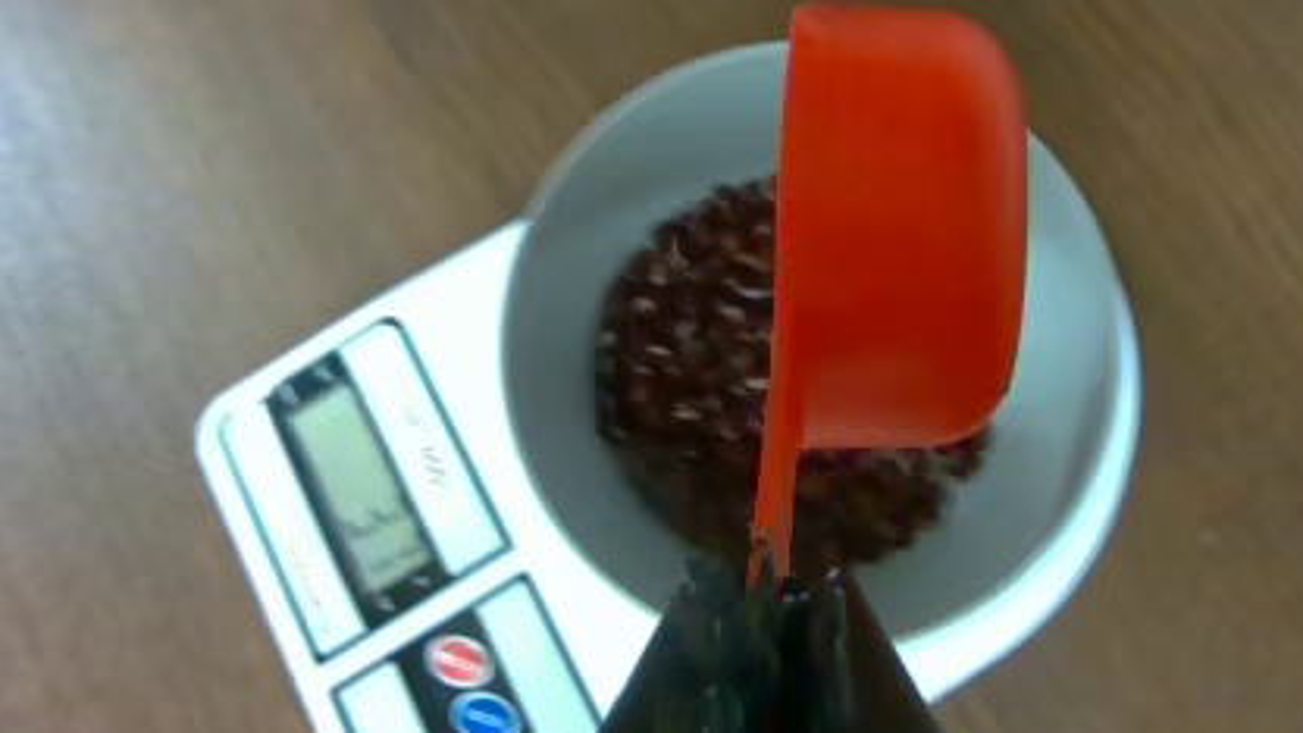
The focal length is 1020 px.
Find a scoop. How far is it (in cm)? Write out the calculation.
Pixel: (903, 111)
Edge pixels: (774, 287), (1021, 304)
Span in the image = sqrt((1021 - 774)^2 + (304 - 287)^2) = 248 px
Physical span ≈ 2.6 cm
Distance = focal length * physical span / span in the image = 1020 * 2.6 / 248 = 10.7 cm
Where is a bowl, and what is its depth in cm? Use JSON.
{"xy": [972, 584], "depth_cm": 19.1}
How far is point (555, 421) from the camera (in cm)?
20.2
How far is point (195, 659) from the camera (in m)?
0.258
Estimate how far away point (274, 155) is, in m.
0.299
